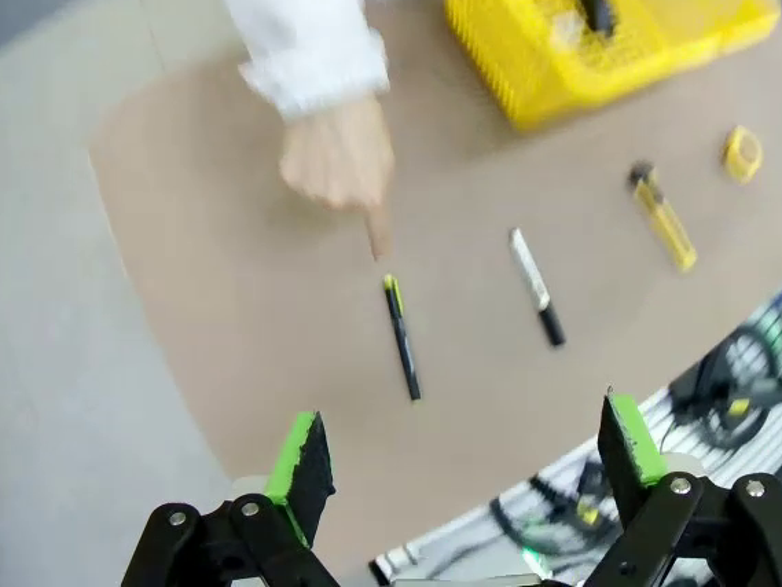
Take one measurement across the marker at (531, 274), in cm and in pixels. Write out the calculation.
True size ≈ 13.6 cm
Opposite edges: (513, 230), (560, 345)
Size in the image = √((560 - 513)² + (345 - 230)²) = 124 px
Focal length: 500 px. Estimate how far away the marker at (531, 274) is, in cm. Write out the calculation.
Distance from the camera = focal length · true size / size in the image = 500 · 13.6 / 124 = 54.8 cm
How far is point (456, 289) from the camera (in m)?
0.520
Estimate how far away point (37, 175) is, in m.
1.208
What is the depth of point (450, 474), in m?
0.502
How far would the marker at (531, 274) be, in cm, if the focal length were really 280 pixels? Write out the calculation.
Distance from the camera = focal length · true size / size in the image = 280 · 13.6 / 124 = 30.7 cm
